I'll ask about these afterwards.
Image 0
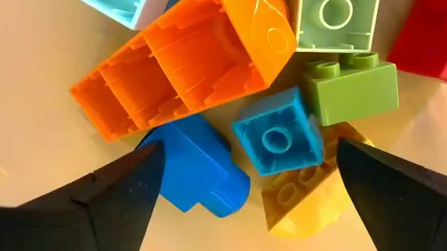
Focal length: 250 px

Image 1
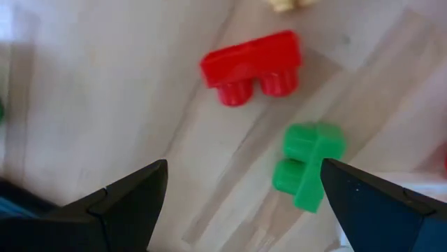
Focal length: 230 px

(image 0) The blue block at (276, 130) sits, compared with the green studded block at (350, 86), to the left in the photo.
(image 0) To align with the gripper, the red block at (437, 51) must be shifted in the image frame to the left.
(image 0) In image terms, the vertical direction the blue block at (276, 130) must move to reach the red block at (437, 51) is up.
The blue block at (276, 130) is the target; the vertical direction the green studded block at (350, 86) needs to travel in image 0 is down.
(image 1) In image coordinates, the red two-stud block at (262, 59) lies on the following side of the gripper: right.
